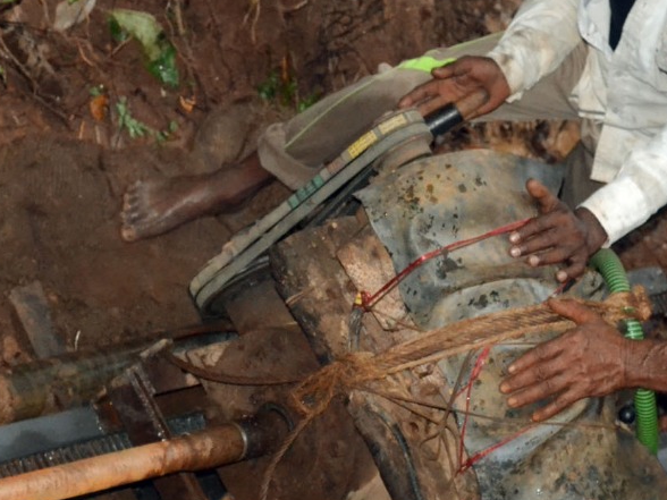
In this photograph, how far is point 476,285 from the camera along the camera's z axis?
3.81 metres

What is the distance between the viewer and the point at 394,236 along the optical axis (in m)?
3.86

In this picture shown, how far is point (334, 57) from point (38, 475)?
2879mm

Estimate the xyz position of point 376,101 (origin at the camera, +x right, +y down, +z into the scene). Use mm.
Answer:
(145, -504, 4807)

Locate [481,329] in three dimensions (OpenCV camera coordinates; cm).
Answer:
(39, 21, 371)

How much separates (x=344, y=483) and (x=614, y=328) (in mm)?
901

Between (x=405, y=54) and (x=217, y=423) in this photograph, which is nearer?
(x=217, y=423)

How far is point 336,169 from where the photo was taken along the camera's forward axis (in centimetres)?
414

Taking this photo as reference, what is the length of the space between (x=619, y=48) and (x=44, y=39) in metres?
2.11

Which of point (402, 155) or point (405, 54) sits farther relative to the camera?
point (405, 54)

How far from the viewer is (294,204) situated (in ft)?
13.6

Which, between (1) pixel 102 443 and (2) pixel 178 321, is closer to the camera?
(1) pixel 102 443

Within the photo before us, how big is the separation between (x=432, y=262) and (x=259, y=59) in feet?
7.45

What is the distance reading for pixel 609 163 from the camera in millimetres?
5051

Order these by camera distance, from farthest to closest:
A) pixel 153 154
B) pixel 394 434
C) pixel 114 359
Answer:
1. pixel 153 154
2. pixel 114 359
3. pixel 394 434

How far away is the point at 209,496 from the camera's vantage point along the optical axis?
449cm

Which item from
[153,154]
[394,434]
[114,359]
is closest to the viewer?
[394,434]

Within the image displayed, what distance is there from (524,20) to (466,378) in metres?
1.72

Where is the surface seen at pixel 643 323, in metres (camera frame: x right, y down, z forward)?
(0.95, 0.23, 4.30)

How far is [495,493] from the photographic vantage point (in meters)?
3.73

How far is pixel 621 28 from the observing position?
4833 millimetres

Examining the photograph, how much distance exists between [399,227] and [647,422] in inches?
37.2

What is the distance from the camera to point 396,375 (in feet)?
12.4
